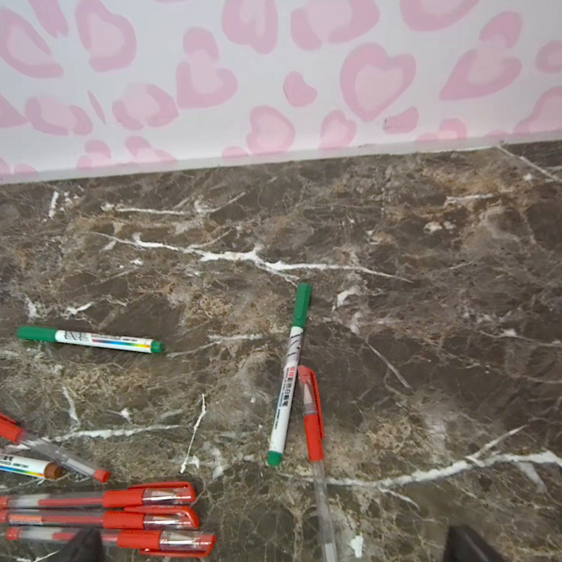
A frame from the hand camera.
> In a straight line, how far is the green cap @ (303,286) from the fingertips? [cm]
I'd put it at 24.3 cm.
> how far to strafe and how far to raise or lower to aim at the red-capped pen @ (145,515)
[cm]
The offset is 8.3 cm to the left and 15.2 cm down.
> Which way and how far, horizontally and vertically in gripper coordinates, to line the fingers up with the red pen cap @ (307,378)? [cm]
The sideways and vertical offset from the gripper's axis to the red pen cap @ (307,378) is 3.0 cm to the right and 9.5 cm down.
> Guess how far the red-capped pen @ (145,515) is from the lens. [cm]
25.9 cm from the camera.
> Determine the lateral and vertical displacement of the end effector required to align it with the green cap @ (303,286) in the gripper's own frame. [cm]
To center the green cap @ (303,286) on the tool axis, the gripper moves 3.1 cm to the right and 5.3 cm down.
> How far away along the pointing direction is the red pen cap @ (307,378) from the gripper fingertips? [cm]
17.2 cm in the pointing direction.
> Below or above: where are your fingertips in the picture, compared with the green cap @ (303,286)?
In the picture, the fingertips are below the green cap @ (303,286).
